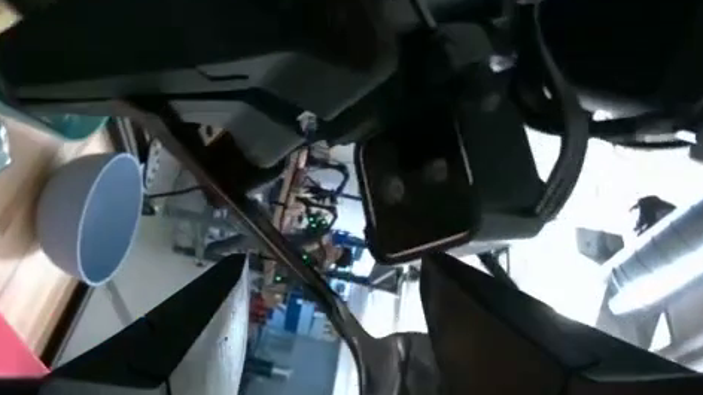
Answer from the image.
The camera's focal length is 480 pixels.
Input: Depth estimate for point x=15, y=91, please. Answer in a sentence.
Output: Point x=15, y=91 has a depth from the camera of 0.085 m.
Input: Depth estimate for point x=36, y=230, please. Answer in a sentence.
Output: Point x=36, y=230 has a depth from the camera of 0.467 m.
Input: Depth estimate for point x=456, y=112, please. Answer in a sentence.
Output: Point x=456, y=112 has a depth from the camera of 0.148 m.
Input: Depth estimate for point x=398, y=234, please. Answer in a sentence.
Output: Point x=398, y=234 has a depth from the camera of 0.161 m.
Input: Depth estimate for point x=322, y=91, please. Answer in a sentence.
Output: Point x=322, y=91 has a depth from the camera of 0.119 m.
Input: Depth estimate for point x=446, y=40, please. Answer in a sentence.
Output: Point x=446, y=40 has a depth from the camera of 0.135 m.
